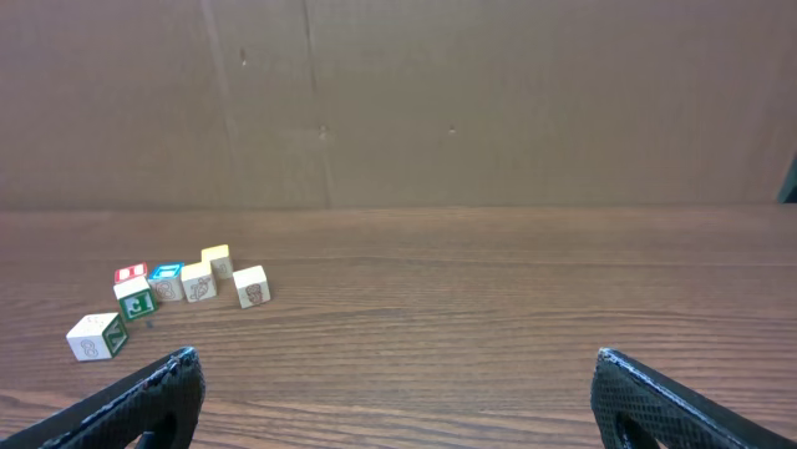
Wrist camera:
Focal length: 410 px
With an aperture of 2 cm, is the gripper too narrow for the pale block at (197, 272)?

yes

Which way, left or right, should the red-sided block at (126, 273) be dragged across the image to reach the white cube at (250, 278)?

right

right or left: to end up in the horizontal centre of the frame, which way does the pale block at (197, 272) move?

right

